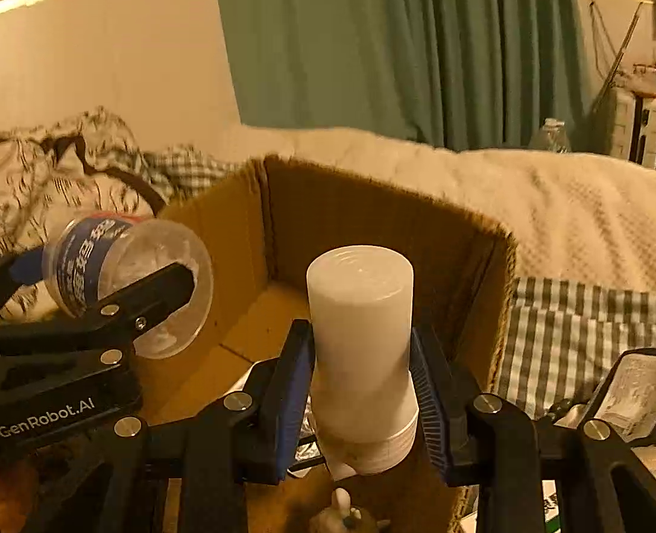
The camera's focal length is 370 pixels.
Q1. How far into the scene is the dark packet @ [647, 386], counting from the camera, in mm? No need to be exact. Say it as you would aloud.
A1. one hundred ninety-five millimetres

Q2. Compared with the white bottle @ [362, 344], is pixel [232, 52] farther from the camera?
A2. yes

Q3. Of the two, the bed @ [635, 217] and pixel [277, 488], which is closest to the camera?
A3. pixel [277, 488]

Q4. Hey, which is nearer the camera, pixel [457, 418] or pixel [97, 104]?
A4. pixel [457, 418]

